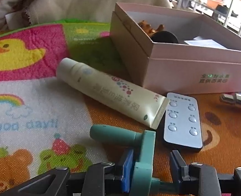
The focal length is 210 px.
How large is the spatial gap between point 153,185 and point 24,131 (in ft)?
0.408

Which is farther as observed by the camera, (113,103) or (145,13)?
(145,13)

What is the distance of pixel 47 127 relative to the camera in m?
0.182

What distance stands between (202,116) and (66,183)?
0.177m

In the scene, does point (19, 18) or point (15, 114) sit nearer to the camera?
point (15, 114)

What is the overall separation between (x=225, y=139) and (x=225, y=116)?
0.137 ft

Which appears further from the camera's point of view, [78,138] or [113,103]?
[113,103]

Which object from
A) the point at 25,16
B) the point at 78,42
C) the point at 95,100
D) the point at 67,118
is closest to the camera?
the point at 67,118

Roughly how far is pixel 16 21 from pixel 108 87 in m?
0.334

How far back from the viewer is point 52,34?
14.08 inches

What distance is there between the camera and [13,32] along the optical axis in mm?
351

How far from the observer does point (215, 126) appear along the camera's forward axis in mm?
208

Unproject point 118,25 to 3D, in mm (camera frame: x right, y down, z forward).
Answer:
(-6, -114, 314)

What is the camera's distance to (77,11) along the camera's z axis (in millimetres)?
434

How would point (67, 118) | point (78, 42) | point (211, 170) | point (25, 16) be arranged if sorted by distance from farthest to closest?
point (25, 16) → point (78, 42) → point (67, 118) → point (211, 170)

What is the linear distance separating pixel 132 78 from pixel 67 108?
93 millimetres

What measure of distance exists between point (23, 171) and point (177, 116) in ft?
0.501

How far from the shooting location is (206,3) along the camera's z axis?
2.075 m

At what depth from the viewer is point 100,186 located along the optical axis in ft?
0.259

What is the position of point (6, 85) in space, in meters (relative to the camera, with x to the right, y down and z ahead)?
(-0.137, -0.016, 0.221)

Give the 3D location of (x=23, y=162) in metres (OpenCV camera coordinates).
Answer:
(-0.079, 0.050, 0.147)

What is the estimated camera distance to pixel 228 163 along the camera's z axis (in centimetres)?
16.7

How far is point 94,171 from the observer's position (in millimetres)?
92
